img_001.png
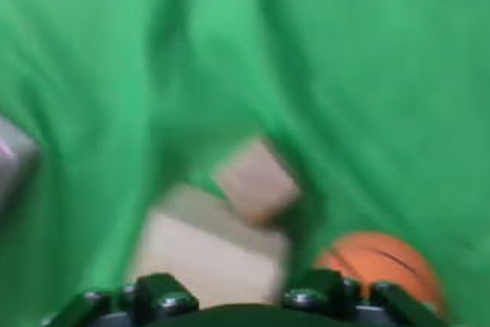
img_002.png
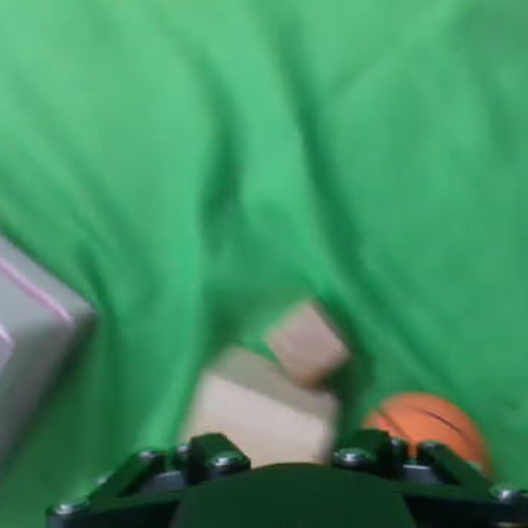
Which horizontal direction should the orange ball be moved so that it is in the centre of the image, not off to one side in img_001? Left.
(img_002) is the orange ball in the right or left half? Right.
